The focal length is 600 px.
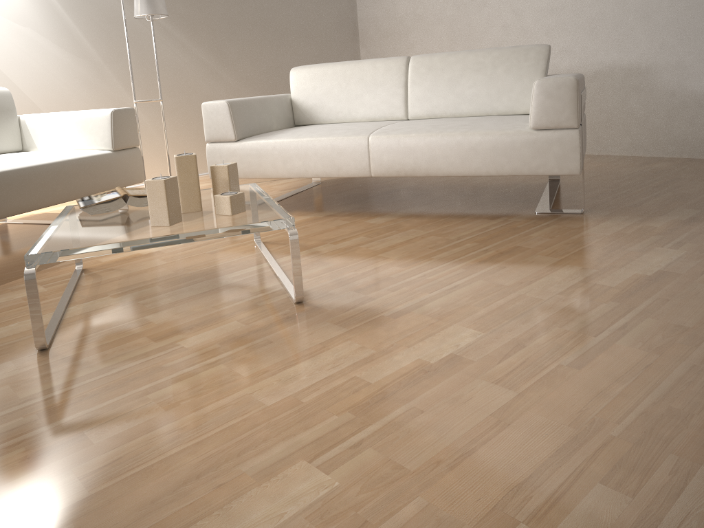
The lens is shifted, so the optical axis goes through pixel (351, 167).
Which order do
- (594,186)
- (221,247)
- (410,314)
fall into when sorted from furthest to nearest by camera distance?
(594,186) → (221,247) → (410,314)

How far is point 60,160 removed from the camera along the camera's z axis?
266 cm

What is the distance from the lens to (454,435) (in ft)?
3.43

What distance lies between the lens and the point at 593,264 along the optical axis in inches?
74.1

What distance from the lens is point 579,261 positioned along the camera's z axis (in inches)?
75.5

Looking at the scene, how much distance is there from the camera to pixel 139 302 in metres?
1.85

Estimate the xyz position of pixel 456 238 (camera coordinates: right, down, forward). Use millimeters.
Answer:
(399, 271, 2292)

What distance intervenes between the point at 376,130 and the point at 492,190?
800mm

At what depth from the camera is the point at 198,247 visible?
8.05 ft

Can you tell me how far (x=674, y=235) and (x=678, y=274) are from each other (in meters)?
0.44

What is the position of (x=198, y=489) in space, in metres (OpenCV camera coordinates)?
(-0.24, 0.51, 0.95)

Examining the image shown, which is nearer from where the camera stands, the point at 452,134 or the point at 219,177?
the point at 219,177

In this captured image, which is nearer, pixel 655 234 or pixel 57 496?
pixel 57 496

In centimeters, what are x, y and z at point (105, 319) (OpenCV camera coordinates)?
(-71, 44, 173)

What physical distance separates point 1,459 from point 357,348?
0.73m

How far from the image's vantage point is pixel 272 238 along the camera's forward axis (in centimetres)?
251

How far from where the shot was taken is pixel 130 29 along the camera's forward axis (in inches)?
165

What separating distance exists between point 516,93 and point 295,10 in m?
2.69

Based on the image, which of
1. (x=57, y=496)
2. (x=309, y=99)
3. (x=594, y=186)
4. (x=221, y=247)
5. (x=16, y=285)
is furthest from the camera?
(x=309, y=99)

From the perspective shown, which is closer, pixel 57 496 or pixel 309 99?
pixel 57 496

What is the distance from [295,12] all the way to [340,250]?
3.36 meters

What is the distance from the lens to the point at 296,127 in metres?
3.29

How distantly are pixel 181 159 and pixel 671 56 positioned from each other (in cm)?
316
